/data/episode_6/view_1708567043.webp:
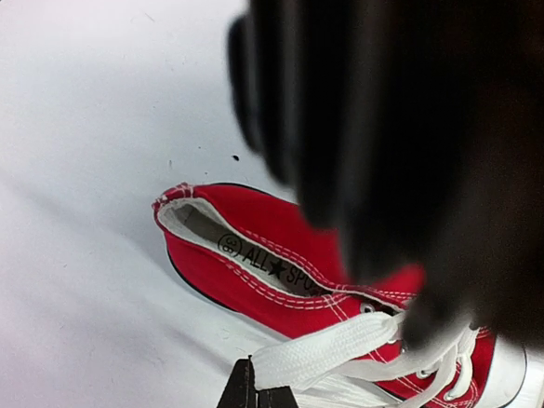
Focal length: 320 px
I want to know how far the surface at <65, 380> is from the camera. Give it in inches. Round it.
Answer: Roughly 6 inches.
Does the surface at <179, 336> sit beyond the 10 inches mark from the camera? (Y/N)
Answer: N.
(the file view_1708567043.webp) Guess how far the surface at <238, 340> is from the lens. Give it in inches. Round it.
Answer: Roughly 7 inches.
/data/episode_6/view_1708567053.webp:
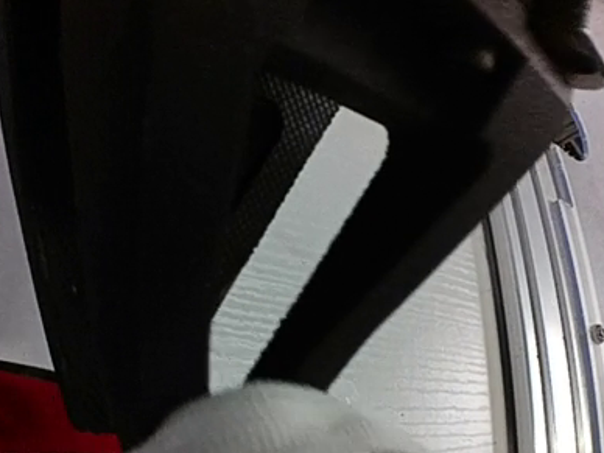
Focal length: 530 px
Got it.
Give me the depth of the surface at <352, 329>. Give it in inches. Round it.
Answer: Roughly 3 inches.
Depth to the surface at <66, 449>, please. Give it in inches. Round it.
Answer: Roughly 3 inches.
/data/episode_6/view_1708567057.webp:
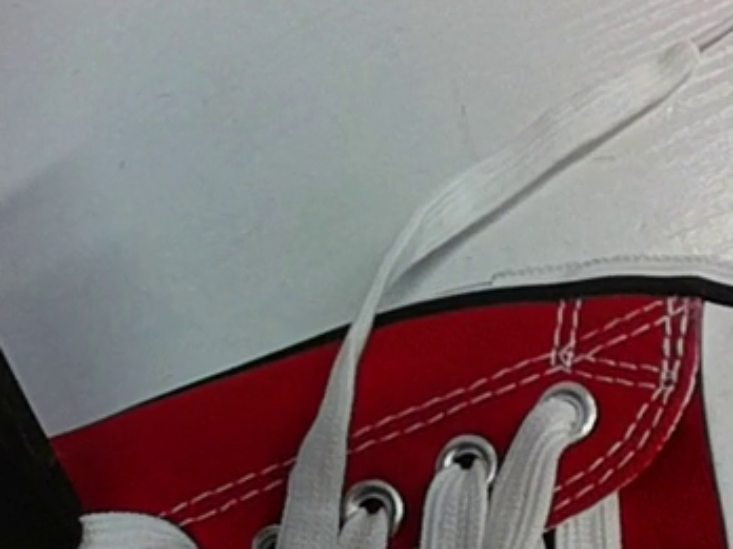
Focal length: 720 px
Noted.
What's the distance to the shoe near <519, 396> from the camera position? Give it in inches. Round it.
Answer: Roughly 4 inches.
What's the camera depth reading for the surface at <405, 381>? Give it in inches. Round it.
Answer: Roughly 4 inches.
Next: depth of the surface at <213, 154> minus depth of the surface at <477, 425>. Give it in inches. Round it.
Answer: Roughly 3 inches.
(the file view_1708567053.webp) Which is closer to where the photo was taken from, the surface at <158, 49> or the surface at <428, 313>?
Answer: The surface at <158, 49>.
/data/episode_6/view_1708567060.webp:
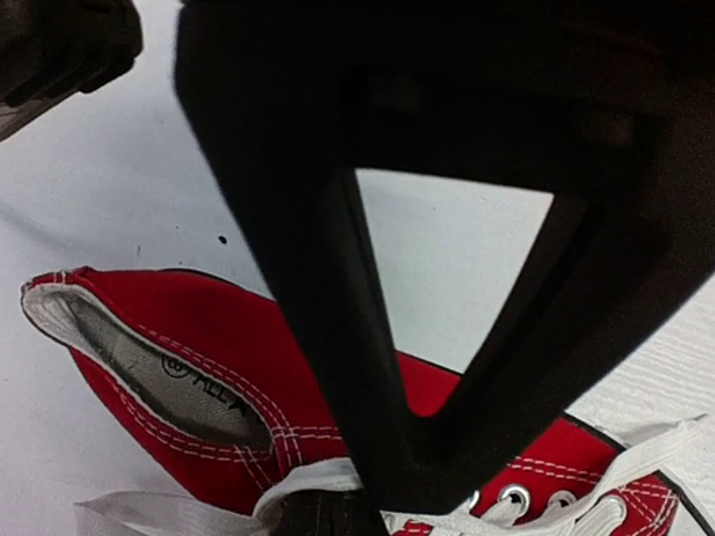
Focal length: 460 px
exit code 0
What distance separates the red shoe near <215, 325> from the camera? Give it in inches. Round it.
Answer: Roughly 5 inches.
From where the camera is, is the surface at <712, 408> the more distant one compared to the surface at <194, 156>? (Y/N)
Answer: N.
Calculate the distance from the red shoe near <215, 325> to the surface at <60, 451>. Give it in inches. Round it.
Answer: Roughly 4 inches.
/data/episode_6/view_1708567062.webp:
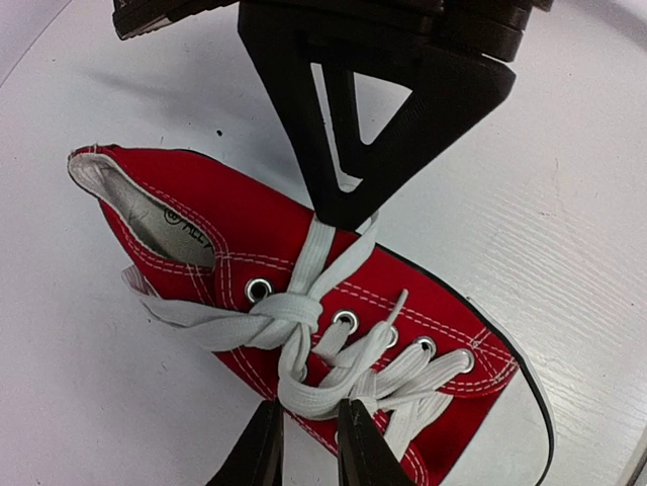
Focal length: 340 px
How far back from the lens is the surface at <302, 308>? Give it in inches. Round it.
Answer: Roughly 4 inches.
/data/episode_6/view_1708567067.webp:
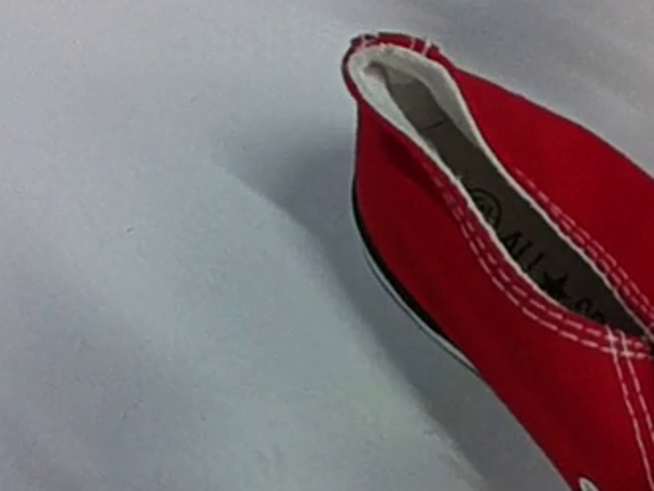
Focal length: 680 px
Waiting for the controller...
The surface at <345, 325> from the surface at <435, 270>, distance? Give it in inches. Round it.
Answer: Roughly 2 inches.
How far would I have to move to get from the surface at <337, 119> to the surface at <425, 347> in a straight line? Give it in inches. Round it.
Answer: Roughly 3 inches.
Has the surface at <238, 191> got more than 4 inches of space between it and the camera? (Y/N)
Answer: Y.
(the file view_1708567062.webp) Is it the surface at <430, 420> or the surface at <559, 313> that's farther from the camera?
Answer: The surface at <559, 313>.
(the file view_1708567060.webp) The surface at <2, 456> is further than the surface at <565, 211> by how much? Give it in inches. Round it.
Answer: Roughly 4 inches.
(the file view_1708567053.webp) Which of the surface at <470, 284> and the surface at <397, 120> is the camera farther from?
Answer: The surface at <470, 284>.
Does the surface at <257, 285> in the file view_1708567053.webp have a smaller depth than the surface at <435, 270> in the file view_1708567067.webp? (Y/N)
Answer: N.
